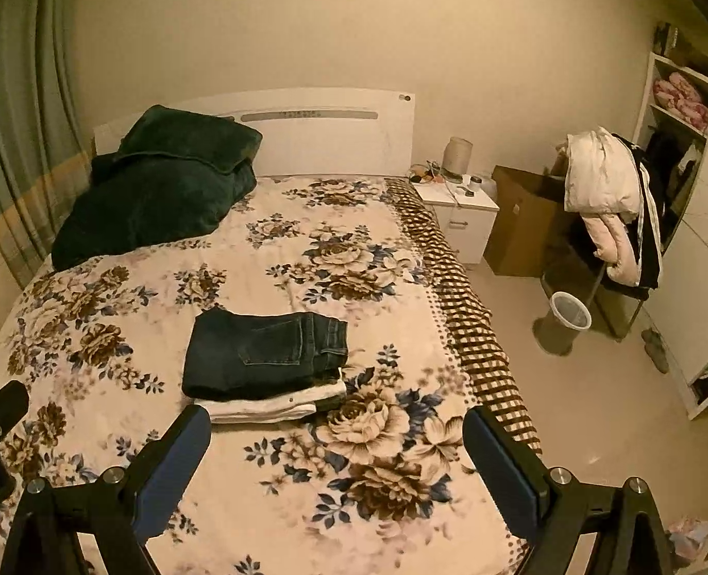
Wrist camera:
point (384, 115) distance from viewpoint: 152 cm
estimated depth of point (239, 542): 40 cm
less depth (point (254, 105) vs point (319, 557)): point (319, 557)
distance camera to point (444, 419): 63 cm
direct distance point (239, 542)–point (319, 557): 15 cm
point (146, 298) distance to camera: 83 cm
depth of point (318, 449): 56 cm
